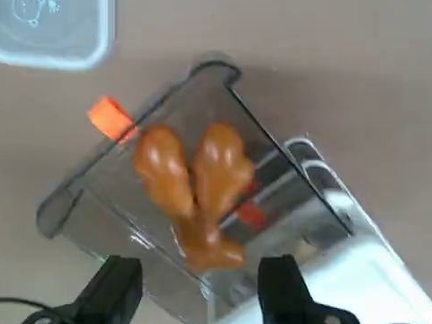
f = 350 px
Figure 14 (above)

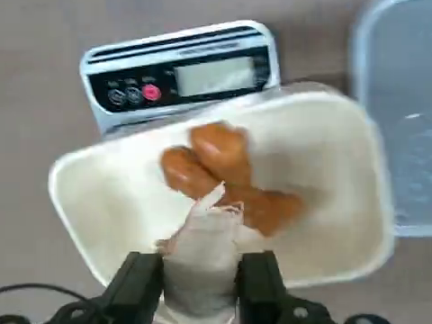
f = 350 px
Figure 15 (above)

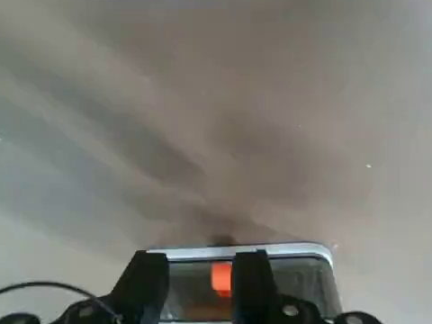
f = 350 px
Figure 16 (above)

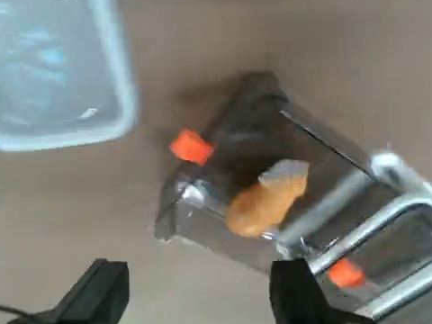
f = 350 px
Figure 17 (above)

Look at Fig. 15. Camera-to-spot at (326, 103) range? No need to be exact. 17 centimetres
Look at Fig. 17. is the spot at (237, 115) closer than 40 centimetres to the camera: yes
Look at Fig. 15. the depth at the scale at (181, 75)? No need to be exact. 25 centimetres
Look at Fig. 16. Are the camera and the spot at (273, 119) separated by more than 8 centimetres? yes
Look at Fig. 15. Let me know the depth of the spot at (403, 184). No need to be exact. 27 centimetres
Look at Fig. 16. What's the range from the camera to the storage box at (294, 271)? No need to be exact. 21 centimetres
